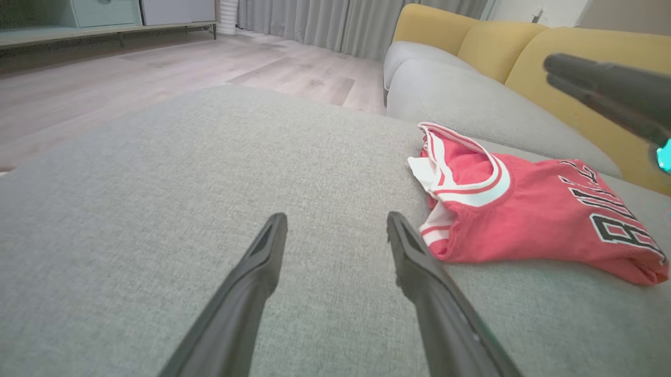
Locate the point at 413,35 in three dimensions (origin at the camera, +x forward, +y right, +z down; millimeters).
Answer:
(2426, 746, -1580)

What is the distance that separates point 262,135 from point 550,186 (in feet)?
0.955

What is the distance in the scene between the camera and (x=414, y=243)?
89 mm

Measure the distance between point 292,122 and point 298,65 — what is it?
2.228 meters

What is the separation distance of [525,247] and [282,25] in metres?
3.927

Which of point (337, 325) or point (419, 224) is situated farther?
point (419, 224)

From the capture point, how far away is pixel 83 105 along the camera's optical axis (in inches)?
39.96

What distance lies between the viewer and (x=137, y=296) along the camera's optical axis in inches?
5.44

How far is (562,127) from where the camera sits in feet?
2.438

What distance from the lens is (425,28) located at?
92.99 inches

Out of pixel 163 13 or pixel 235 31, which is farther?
pixel 235 31

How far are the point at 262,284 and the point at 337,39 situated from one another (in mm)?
3787

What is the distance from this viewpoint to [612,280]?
20.2 cm

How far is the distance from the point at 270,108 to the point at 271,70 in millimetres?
1837

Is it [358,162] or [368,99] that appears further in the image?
[368,99]

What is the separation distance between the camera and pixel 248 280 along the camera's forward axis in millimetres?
72

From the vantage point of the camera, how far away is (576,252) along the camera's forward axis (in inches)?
7.89

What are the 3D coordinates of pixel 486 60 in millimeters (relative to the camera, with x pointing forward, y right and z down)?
(1706, 1022, -951)

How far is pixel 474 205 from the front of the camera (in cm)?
19.9

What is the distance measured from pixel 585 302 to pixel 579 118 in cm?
101.2

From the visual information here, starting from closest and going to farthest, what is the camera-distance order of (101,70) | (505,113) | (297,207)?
(297,207), (505,113), (101,70)

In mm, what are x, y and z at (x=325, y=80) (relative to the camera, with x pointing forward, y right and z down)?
(2034, -77, -954)

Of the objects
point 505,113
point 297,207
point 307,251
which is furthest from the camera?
point 505,113
